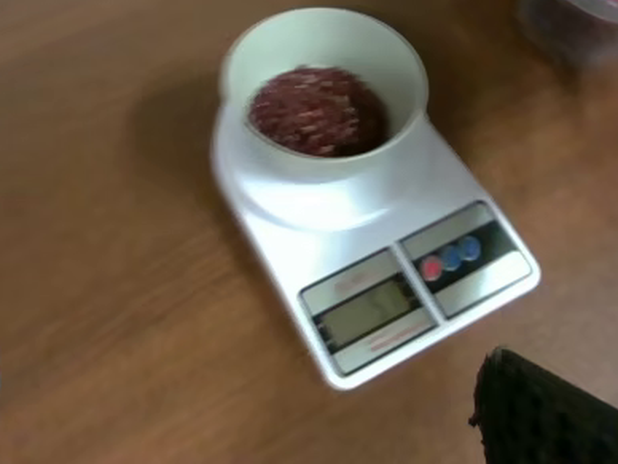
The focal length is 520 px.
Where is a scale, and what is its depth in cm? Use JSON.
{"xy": [394, 254], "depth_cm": 32.4}
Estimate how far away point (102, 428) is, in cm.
30.0
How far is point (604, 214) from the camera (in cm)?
35.8
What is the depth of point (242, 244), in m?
0.354
